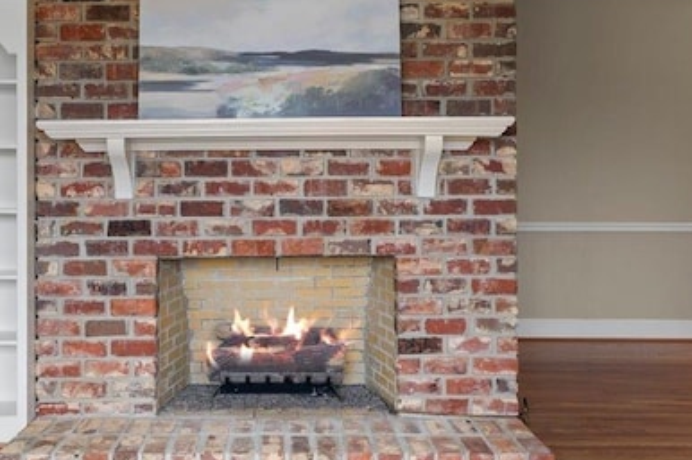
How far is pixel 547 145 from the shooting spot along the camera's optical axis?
5.98 m

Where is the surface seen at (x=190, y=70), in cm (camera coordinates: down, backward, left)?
(-64, -341, 63)

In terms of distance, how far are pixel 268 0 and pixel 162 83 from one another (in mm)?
545

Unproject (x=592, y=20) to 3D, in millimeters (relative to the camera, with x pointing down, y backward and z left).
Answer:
(-1427, -5937, -1665)

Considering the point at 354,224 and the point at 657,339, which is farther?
the point at 657,339

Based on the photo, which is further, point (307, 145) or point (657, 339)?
point (657, 339)

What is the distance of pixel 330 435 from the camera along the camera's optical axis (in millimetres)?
3247

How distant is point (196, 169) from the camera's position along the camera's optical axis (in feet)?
11.3

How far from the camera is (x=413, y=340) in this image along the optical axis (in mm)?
3545

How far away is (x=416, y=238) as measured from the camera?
3548 millimetres

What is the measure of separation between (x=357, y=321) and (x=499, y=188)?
0.93 metres

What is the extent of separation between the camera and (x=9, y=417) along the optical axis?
3.37 m

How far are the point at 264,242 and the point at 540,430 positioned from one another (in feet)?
4.59

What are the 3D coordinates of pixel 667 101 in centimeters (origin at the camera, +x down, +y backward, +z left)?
(-88, -601, -218)

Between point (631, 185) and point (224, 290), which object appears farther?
point (631, 185)

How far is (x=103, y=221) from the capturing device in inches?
136

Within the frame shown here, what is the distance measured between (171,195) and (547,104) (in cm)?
333

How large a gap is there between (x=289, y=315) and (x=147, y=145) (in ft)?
3.51

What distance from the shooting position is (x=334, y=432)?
130 inches

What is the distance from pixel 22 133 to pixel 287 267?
1287 millimetres

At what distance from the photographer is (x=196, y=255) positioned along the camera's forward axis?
348 centimetres
